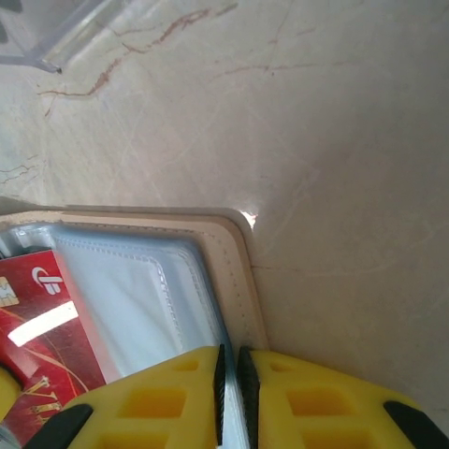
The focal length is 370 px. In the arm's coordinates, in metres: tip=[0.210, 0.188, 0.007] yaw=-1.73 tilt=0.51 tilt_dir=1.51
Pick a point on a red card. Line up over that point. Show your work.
Red card: pixel (7, 312)
Spot straight below the gripper: (237, 364)
Offset right in the picture ≈ -0.083 m
Offset up in the picture ≈ -0.008 m, ignoring height (the point only appears above the landing spot because of the viewpoint)
Picture right, in the arm's axes = (cos(yaw), sin(yaw)) = (cos(-1.73), sin(-1.73)) = (-0.159, -0.987)
Picture up, in the arm's axes = (-sin(yaw), cos(yaw)) = (0.987, -0.159)
Move = offset right · picture right + offset up · picture up = -0.083 · (-0.159, -0.987) + (-0.008) · (0.987, -0.159) = (0.005, 0.083) m
Target = tip + move = (0.210, 0.188) + (0.005, 0.083) = (0.215, 0.271) m
Length of the move = √(0.005² + 0.083²) = 0.083 m
Lined up to begin with (within 0.02 m)? 0.083 ≥ 0.02, so no
